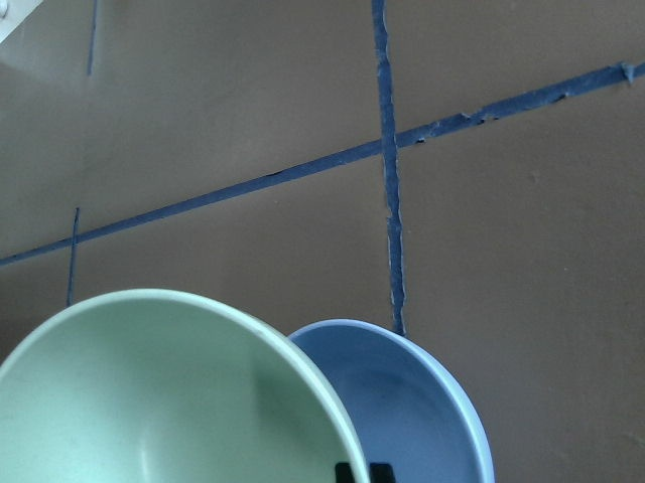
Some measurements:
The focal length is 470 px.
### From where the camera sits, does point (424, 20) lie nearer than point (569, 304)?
No

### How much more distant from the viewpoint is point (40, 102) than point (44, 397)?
472 mm

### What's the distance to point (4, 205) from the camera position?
682 mm

